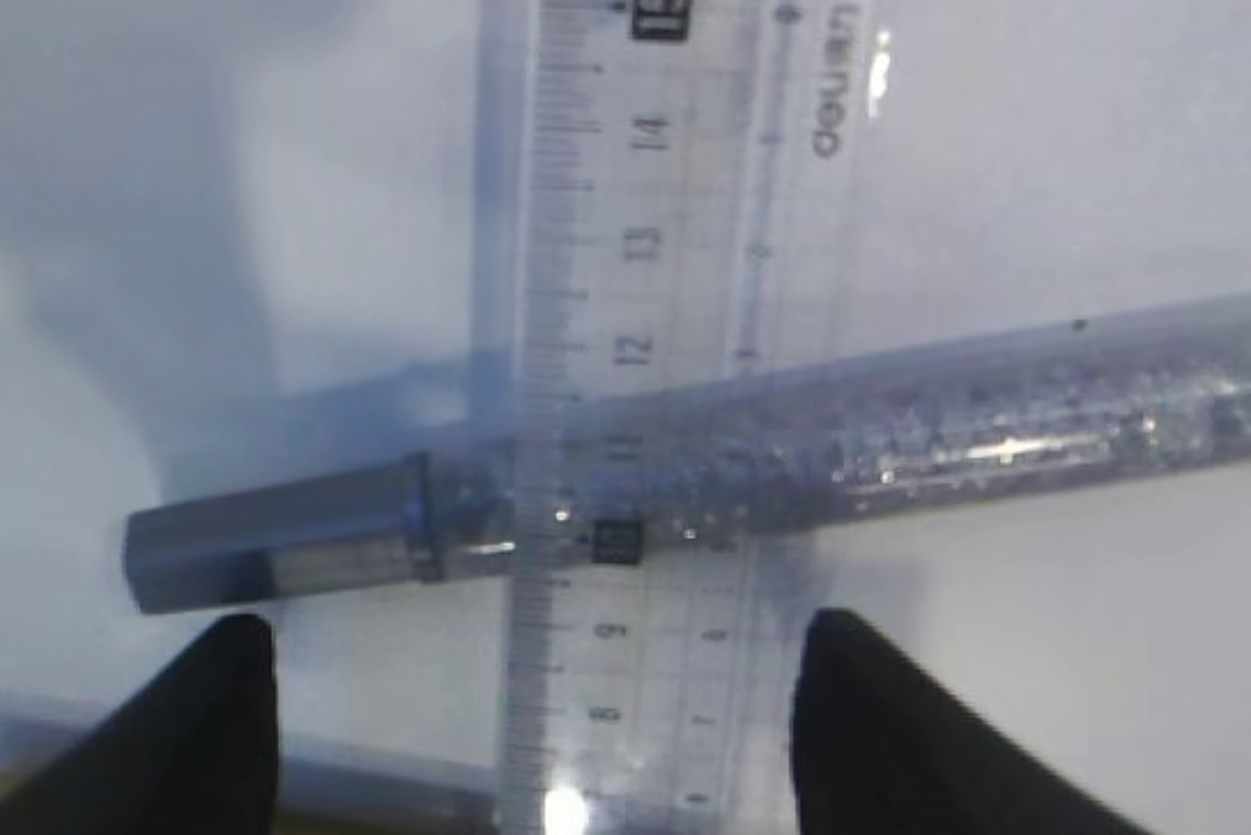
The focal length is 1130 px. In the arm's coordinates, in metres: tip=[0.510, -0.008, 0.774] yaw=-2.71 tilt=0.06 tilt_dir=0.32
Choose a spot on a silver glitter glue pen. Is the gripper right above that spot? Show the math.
Silver glitter glue pen: at (1121, 396)
Where the gripper would land: (540, 655)
Gap right in the image ≈ 0.056 m
Gap up in the image ≈ 0.033 m
Image right, in the arm's axes = (cos(yaw), sin(yaw)) = (cos(-2.71), sin(-2.71)) = (-0.908, -0.418)
Image up, in the arm's axes = (-sin(yaw), cos(yaw)) = (0.418, -0.908)
Move = gap right * image right + gap up * image up = 0.056 * (-0.908, -0.418) + 0.033 * (0.418, -0.908) = (-0.037, -0.053) m
Target = tip + move = (0.510, -0.008) + (-0.037, -0.053) = (0.473, -0.061) m
Length of the move = sqrt((-0.037)^2 + (-0.053)^2) = 0.065 m
Lined up (within 0.02 m)? 0.065 >= 0.02, so no
